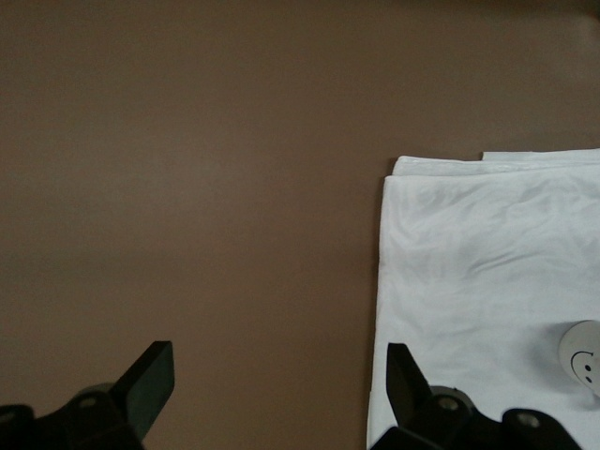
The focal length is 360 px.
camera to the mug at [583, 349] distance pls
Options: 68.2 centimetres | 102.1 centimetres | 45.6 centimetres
45.6 centimetres
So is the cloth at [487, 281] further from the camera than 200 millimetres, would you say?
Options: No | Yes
Yes
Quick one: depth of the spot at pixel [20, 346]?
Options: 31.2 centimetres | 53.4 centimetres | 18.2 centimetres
53.4 centimetres
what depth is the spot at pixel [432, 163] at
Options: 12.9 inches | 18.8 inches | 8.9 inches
18.8 inches
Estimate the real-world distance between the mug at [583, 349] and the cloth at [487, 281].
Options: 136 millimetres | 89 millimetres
136 millimetres
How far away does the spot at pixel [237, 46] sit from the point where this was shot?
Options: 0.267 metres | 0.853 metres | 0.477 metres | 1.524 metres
0.477 metres
